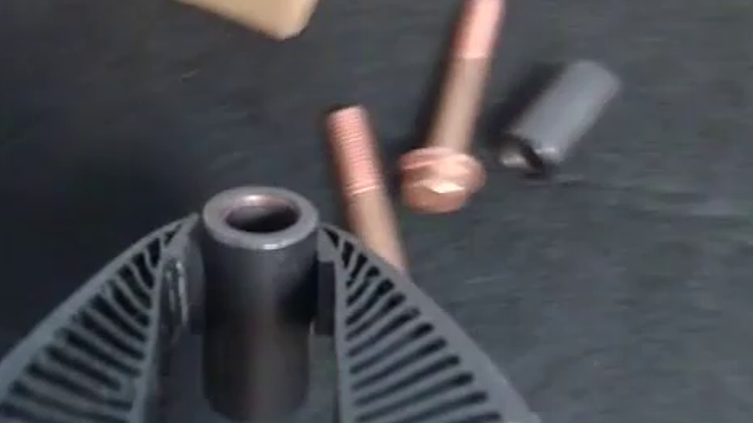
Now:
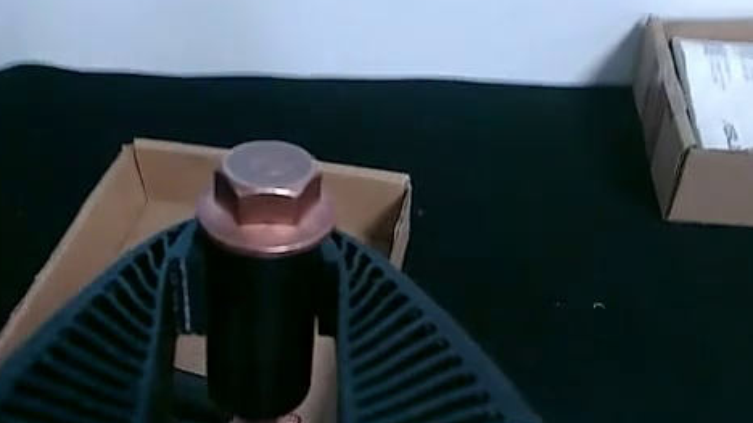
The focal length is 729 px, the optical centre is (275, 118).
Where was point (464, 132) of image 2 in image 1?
out of view
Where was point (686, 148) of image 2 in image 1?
out of view
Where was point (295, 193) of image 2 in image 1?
moved
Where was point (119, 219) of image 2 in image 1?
out of view
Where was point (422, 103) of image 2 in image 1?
out of view
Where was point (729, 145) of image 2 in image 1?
out of view
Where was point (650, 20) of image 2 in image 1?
out of view
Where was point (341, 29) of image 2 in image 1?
out of view
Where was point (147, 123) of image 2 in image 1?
out of view
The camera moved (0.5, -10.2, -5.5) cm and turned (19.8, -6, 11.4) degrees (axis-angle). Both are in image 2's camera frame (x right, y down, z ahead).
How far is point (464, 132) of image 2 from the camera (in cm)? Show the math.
Match in image 1: out of view, so can't triangulate
Depth by eye ≈ 43.5 cm
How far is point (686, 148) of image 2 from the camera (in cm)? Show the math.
Match in image 1: out of view, so can't triangulate
Depth by eye ≈ 33.1 cm
